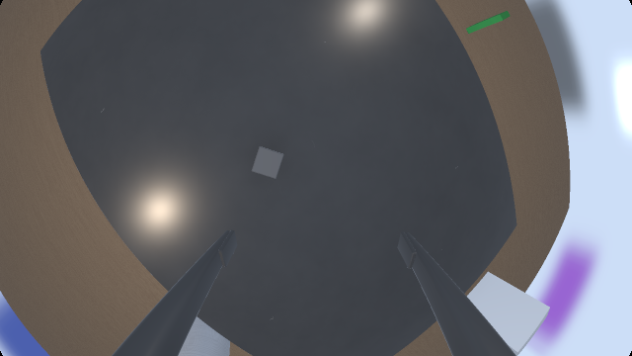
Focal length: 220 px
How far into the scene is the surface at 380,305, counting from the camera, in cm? Looks like 27.4 centimetres.
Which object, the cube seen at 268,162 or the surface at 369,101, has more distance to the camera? the surface at 369,101
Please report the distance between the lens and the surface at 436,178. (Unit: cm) 26.3 centimetres.
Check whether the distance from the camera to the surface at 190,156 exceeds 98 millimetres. Yep
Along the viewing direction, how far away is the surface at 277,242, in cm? I'd estimate 22.5 centimetres.
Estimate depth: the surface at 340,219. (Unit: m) The depth is 0.237 metres.
